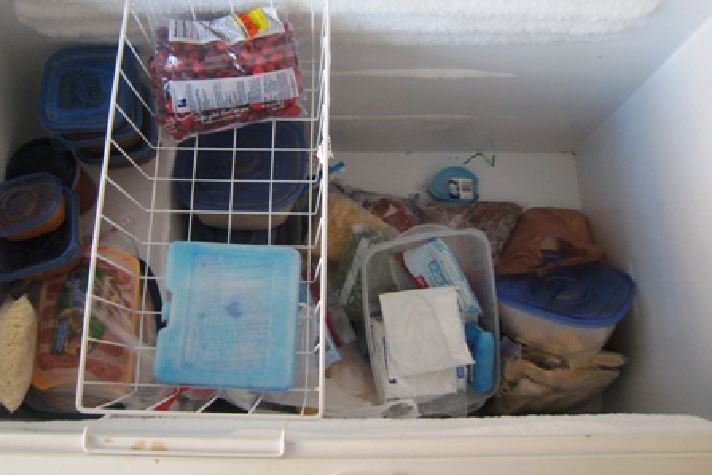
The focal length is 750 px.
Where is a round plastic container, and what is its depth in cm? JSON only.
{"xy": [564, 308], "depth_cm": 104.4}
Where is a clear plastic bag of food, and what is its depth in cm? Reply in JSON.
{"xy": [225, 72], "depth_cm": 86.0}
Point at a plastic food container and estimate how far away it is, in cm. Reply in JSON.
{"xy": [399, 279], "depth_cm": 104.8}
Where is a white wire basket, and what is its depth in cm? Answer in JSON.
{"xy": [169, 220], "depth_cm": 95.4}
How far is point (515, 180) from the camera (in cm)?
127.2
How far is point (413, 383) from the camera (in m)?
0.962
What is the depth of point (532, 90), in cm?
106.8
